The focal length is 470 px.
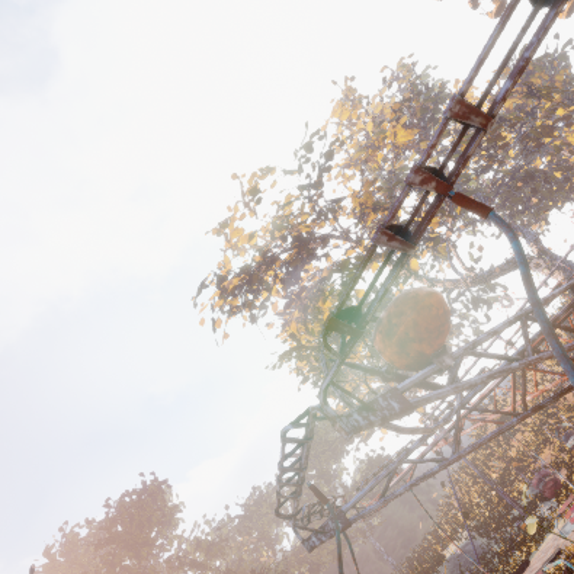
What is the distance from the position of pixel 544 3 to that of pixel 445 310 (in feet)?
5.47

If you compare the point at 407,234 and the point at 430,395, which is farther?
the point at 430,395

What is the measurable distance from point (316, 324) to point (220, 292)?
108ft

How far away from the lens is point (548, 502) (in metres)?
23.2

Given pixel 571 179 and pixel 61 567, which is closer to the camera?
pixel 571 179

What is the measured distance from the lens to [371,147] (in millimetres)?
38719

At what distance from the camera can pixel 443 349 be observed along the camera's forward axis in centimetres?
307

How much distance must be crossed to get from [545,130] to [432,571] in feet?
110

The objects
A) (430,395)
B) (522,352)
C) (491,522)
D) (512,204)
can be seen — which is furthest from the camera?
(512,204)

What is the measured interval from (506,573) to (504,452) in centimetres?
1854

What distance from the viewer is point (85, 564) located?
214 ft

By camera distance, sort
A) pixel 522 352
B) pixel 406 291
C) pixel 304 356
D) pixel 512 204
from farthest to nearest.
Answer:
pixel 304 356 > pixel 512 204 > pixel 522 352 > pixel 406 291

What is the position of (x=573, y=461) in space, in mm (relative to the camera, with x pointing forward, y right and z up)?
(24115, 14233, -8569)

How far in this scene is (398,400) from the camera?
267 cm

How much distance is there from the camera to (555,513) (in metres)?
17.8

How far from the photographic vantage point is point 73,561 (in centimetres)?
6613

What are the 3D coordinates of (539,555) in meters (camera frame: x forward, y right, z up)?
(16.75, 8.66, -9.15)

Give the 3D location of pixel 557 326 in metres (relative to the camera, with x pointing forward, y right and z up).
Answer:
(3.67, 2.08, -0.28)

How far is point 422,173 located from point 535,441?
35091 mm

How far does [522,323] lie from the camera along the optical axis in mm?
3588

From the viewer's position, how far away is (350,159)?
39237 mm

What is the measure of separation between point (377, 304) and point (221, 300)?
3044 cm

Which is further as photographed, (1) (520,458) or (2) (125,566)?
(2) (125,566)
